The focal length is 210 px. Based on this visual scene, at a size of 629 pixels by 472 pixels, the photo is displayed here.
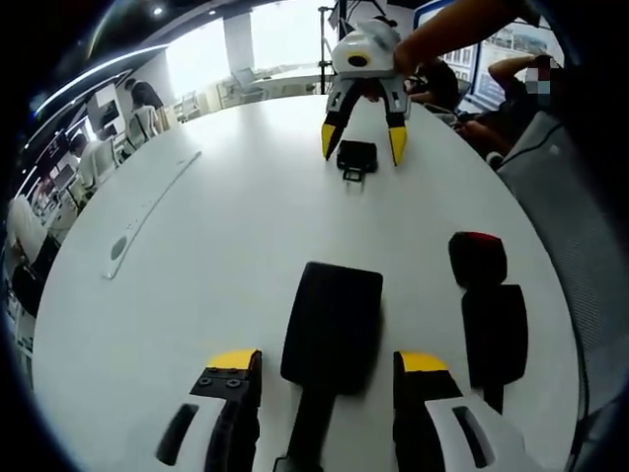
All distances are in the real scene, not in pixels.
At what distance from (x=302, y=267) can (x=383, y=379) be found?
0.108 metres

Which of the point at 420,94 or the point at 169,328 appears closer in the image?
the point at 169,328

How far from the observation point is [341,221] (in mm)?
202

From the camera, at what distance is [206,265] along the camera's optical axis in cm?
18.0

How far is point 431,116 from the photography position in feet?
1.553

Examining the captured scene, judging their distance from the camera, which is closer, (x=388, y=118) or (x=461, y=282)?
(x=461, y=282)

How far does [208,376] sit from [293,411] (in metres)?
0.068

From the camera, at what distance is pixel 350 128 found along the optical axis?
0.371 meters

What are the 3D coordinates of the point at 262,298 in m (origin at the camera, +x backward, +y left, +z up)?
(-0.155, 0.041, -0.048)

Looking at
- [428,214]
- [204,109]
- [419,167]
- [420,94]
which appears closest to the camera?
[428,214]

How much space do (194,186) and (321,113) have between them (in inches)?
13.94

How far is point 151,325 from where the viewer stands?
0.458ft

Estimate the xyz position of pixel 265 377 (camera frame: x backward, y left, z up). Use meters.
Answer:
(-0.114, 0.035, -0.094)

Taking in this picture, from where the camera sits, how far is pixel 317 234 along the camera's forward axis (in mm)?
194

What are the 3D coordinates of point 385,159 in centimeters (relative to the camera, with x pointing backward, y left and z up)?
(-28.1, -10.3, 11.4)

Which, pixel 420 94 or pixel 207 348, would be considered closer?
pixel 207 348

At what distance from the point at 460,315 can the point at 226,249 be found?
0.217 metres

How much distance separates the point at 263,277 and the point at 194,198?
179 millimetres

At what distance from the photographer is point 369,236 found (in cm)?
18.8

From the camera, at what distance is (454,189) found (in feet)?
0.761

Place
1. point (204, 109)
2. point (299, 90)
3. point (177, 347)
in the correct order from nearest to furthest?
point (177, 347) → point (299, 90) → point (204, 109)

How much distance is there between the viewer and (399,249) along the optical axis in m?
0.176

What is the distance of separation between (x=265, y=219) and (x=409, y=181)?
0.600 feet
